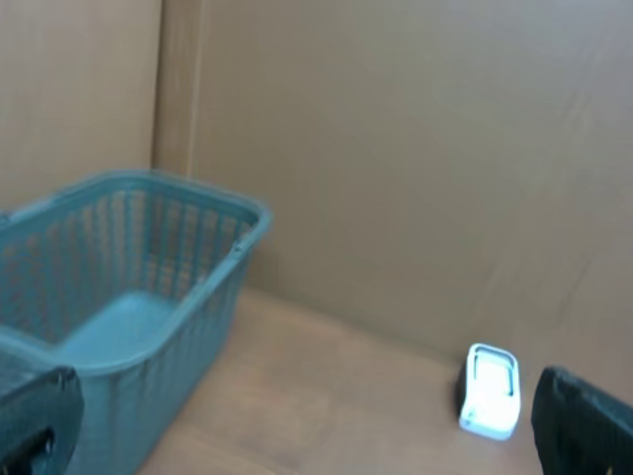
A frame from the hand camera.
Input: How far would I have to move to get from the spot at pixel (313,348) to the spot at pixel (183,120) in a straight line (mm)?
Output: 548
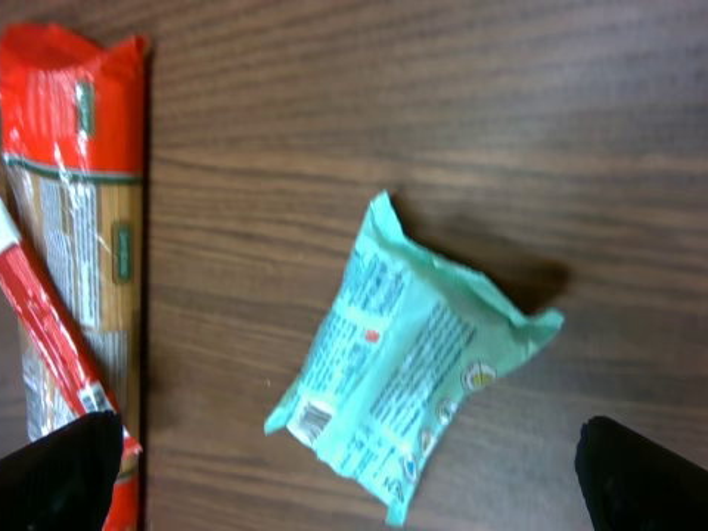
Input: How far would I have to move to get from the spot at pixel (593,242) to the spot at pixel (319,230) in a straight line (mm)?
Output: 110
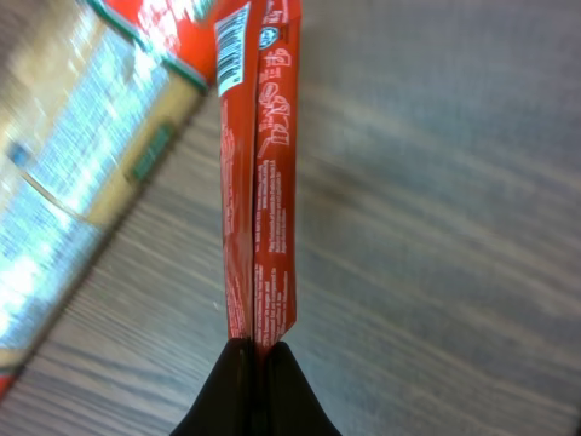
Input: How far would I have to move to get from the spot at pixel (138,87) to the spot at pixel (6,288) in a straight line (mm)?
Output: 115
